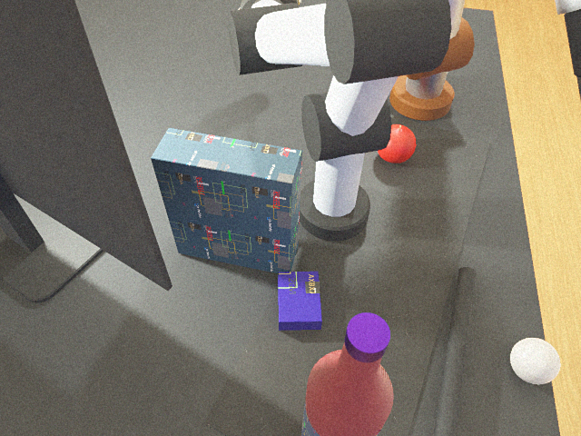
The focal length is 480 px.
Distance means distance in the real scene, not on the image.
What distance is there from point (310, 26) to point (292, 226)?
0.815 feet

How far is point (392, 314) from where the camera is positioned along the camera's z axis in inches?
26.43

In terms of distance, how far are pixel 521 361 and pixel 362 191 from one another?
0.33 meters

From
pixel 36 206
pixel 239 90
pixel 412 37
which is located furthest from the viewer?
pixel 239 90

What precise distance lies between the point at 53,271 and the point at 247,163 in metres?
0.35

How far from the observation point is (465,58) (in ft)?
2.86

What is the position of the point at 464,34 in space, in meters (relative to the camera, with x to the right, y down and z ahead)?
(0.310, -0.328, 0.849)

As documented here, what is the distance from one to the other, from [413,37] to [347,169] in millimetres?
247

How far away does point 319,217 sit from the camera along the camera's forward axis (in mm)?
736

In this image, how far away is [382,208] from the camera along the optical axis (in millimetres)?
796

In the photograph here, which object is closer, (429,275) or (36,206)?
(36,206)

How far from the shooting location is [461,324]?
0.64 metres

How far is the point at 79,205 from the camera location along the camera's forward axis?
0.53 metres

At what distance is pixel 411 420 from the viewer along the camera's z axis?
0.58 metres

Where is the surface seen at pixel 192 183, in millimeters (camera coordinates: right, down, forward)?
(-122, -44, 593)

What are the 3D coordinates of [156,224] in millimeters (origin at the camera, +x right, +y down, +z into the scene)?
(-217, 11, 770)

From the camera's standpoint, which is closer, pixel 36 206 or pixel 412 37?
pixel 412 37

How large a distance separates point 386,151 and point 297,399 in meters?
0.44

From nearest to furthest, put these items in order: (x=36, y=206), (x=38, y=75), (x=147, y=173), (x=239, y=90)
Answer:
(x=38, y=75)
(x=36, y=206)
(x=147, y=173)
(x=239, y=90)

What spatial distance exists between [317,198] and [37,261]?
1.411ft

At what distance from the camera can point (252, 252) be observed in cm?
68.3

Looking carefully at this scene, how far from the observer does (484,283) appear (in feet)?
2.32

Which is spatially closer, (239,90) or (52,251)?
(52,251)
